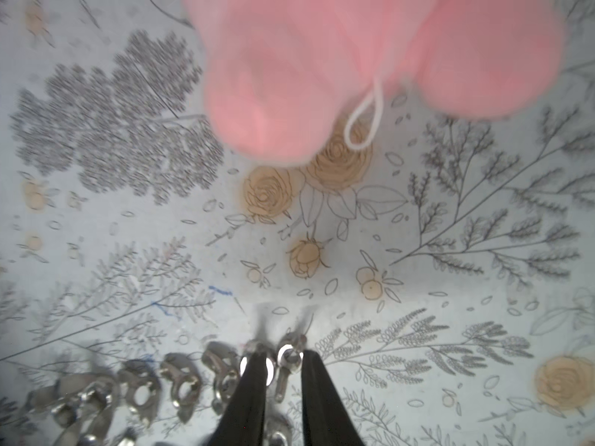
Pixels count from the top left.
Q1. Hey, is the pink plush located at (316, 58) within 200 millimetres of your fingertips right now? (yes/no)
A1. Yes.

